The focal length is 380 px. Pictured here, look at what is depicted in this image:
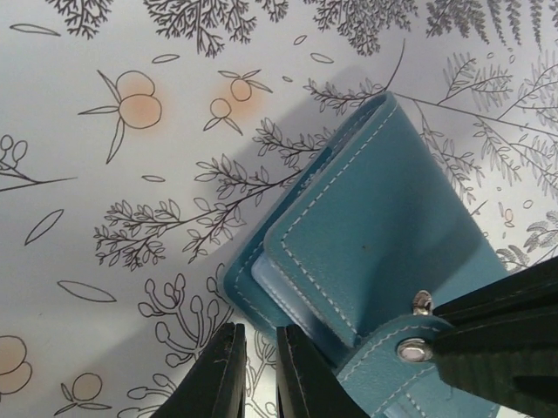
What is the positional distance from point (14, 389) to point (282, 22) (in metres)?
0.12

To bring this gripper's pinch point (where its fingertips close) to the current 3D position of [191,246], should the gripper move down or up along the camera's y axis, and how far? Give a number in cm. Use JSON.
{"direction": "up", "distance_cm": 2.4}

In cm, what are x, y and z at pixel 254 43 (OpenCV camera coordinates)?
(-0.8, -5.0, 11.3)

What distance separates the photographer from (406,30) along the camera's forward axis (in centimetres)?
14.6

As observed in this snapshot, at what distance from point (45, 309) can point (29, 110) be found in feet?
0.15

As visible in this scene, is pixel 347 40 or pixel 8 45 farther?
pixel 347 40

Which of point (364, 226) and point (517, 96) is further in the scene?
point (517, 96)

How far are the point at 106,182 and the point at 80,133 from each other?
0.01m

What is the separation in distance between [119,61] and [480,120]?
14.9cm

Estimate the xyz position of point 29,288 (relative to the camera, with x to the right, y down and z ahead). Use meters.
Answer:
(-0.058, 0.018, 0.083)

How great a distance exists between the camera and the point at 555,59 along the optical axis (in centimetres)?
20.1

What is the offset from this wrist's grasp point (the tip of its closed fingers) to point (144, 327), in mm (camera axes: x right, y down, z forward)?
(-31, -3, 1)

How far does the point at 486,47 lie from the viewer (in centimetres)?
17.2

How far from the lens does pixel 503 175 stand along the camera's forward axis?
17.7 centimetres

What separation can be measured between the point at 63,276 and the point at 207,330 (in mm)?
40

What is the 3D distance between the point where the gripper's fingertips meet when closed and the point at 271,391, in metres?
0.03

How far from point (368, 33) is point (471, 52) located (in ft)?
0.19

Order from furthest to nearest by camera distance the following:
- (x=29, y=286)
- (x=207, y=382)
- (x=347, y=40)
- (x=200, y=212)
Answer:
(x=347, y=40)
(x=200, y=212)
(x=29, y=286)
(x=207, y=382)

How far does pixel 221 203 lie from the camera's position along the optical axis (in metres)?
0.11

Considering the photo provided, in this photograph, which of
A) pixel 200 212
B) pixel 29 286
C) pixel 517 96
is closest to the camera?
pixel 29 286

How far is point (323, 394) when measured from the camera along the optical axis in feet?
0.20

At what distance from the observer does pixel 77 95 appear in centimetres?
8.8

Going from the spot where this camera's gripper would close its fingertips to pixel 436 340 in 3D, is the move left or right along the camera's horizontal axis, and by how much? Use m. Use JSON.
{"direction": "right", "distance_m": 0.043}

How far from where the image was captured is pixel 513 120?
0.18 metres

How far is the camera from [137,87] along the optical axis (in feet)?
0.31

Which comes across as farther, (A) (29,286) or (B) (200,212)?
(B) (200,212)

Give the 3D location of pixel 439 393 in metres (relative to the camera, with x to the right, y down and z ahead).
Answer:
(0.047, 0.054, 0.113)
